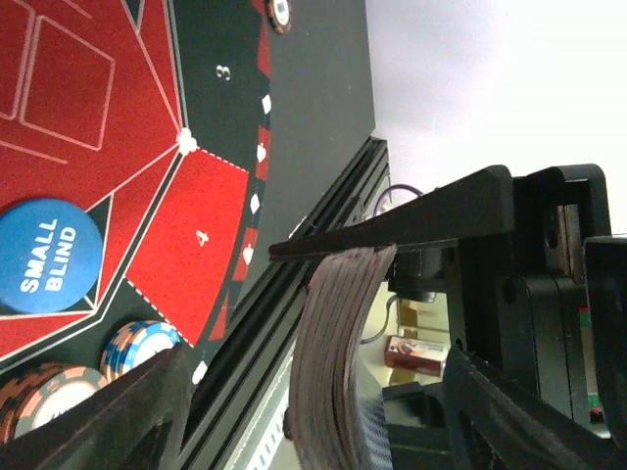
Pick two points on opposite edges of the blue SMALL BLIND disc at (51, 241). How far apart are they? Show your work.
True size ≈ 4.8 cm
Edges: (51, 199), (51, 312)
Size in pixels = 312 − 199 = 113 px
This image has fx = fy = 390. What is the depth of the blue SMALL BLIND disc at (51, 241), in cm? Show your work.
Depth = focal length × true size ÷ size in pixels = 390 × 4.8 ÷ 113 = 16.6 cm
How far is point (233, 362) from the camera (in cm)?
30.8
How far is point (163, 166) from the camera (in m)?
0.22
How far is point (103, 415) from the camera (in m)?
0.06
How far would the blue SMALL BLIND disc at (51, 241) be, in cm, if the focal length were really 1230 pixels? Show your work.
Depth = focal length × true size ÷ size in pixels = 1230 × 4.8 ÷ 113 = 52.2 cm
